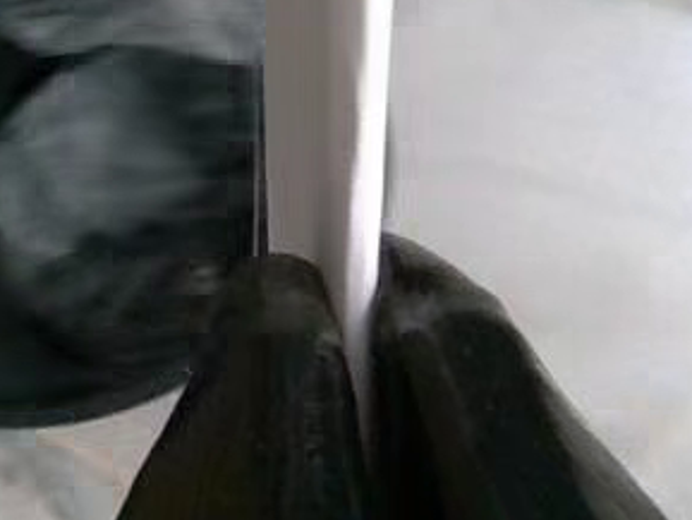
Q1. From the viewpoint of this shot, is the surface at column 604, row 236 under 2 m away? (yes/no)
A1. Yes.

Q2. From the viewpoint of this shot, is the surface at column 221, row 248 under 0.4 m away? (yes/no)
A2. No.

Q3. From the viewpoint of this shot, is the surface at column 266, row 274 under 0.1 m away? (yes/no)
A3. Yes.

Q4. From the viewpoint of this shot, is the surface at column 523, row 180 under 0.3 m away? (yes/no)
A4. No.

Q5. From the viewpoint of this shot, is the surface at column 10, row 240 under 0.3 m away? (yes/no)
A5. No.

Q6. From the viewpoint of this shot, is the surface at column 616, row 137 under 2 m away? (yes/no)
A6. Yes.

